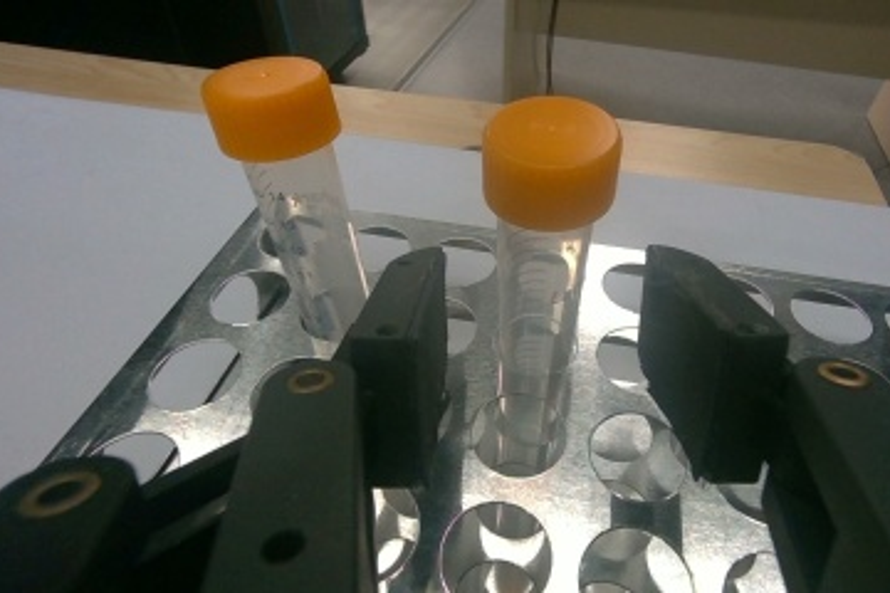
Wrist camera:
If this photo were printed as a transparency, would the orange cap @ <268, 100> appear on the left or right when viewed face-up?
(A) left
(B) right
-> A
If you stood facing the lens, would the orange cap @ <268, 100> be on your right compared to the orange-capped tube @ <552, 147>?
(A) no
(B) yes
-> B
